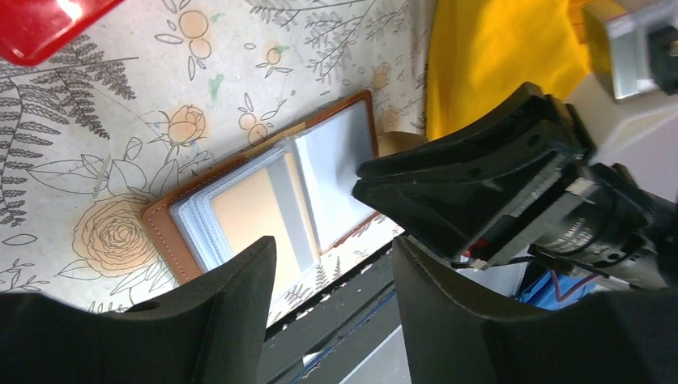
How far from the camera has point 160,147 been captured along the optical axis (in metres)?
0.158

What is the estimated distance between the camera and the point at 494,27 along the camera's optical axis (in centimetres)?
23.4

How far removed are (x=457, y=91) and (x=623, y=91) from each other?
122 mm

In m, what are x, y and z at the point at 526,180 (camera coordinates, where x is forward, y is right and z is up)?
(0.175, 0.095, 0.006)

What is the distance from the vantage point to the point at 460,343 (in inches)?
2.67

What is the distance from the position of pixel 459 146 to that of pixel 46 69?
0.203 metres

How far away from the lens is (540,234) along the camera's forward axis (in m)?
0.189

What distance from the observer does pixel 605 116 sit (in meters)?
0.169

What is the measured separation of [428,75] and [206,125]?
18.6 cm

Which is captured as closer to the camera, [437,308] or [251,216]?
[437,308]

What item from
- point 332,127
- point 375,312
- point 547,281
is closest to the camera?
point 332,127

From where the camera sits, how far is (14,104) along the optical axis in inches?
4.72

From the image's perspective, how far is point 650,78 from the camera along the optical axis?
5.84 inches

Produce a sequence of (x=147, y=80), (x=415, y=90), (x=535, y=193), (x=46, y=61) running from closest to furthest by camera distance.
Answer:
1. (x=46, y=61)
2. (x=147, y=80)
3. (x=535, y=193)
4. (x=415, y=90)

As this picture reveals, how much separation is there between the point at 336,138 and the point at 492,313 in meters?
0.173

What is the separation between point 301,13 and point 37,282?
0.570ft

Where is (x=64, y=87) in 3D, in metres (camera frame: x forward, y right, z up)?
(0.127, -0.101, 0.038)

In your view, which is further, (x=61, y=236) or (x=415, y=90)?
(x=415, y=90)

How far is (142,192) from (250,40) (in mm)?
89

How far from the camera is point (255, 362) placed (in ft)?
0.369

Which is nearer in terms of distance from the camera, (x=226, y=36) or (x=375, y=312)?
(x=226, y=36)

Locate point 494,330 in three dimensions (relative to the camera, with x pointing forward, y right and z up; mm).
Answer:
(54, 24, -22)

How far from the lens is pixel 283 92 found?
0.638 ft
